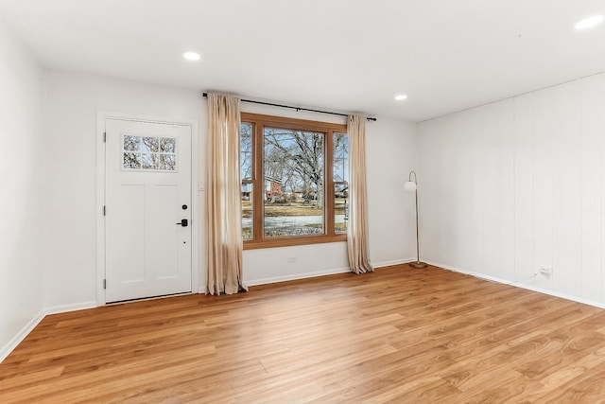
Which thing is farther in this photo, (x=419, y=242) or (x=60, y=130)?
(x=419, y=242)

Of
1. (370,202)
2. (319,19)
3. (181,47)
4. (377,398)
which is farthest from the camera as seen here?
(370,202)

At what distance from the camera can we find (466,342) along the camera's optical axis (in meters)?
2.54

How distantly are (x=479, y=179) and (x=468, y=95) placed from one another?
1311 millimetres

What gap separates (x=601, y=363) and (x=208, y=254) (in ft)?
12.6

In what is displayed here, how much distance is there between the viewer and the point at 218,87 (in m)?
3.79

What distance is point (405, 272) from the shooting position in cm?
489

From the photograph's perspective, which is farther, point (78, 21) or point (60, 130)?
point (60, 130)

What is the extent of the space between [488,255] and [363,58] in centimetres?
348

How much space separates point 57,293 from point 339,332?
9.99 feet

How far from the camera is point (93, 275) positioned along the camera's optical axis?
11.2 ft

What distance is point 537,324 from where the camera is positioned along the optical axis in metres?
2.92

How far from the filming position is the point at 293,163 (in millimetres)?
4719

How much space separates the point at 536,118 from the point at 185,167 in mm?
4575

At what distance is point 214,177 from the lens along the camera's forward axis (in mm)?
3873

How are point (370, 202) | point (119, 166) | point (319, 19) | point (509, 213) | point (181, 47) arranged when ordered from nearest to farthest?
1. point (319, 19)
2. point (181, 47)
3. point (119, 166)
4. point (509, 213)
5. point (370, 202)

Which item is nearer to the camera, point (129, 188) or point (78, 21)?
point (78, 21)

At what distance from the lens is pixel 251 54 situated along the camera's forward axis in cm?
294

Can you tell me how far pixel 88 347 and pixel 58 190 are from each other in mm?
1759

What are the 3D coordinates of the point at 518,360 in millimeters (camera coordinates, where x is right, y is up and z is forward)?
(1617, -1189, 2260)

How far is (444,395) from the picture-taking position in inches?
74.0

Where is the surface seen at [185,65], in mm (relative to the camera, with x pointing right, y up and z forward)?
(-1224, 1427, 3164)

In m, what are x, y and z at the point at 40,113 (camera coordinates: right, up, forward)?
(-2.70, 0.91, 3.10)
